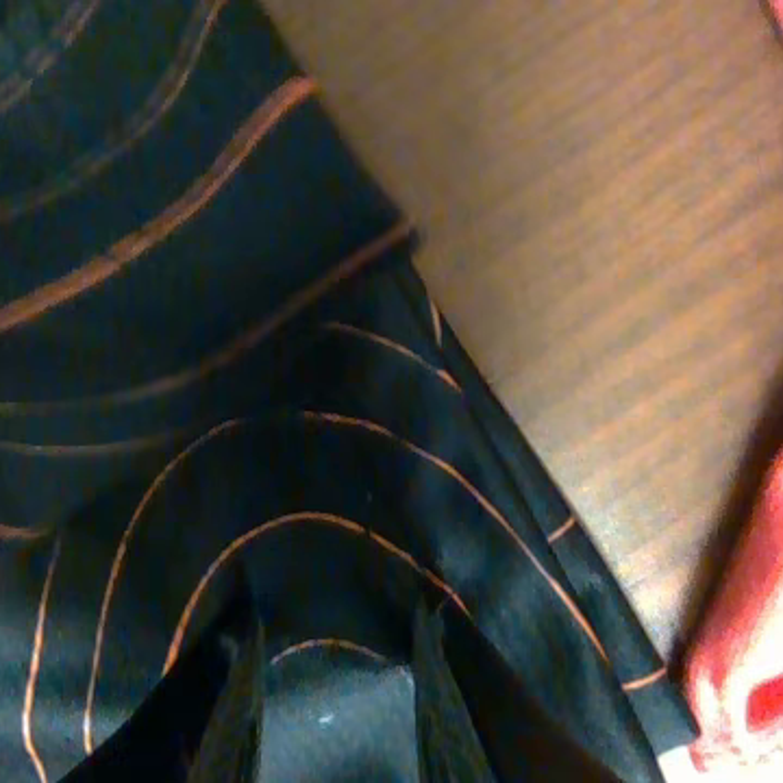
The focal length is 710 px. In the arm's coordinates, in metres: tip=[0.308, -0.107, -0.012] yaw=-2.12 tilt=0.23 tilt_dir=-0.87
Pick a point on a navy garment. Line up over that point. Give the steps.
Navy garment: pixel (90, 466)
Going straight down, the gripper lands at: (331, 644)
Offset right in the picture ≈ -0.030 m
Offset up in the picture ≈ 0.025 m
Picture right, in the arm's axes = (cos(yaw), sin(yaw)) = (cos(-2.12), sin(-2.12)) = (-0.522, -0.853)
Picture up, in the arm's axes = (-sin(yaw), cos(yaw)) = (0.853, -0.522)
Move = offset right × picture right + offset up × picture up = -0.030 × (-0.522, -0.853) + 0.025 × (0.853, -0.522) = (0.037, 0.013) m
New position = tip + move = (0.308, -0.107) + (0.037, 0.013) = (0.345, -0.094) m
Distance to move = √(0.037² + 0.013²) = 0.039 m
Lined up before moving (within 0.02 m)? 0.039 ≥ 0.02, so no
